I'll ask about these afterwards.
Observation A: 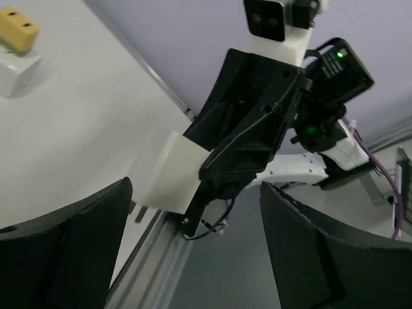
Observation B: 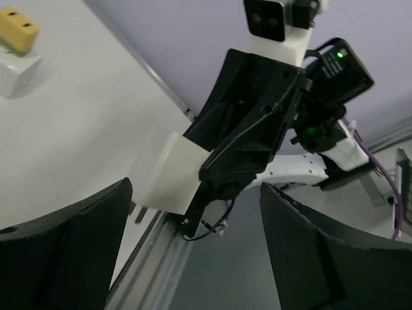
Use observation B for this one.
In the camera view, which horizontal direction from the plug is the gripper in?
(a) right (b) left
(a)
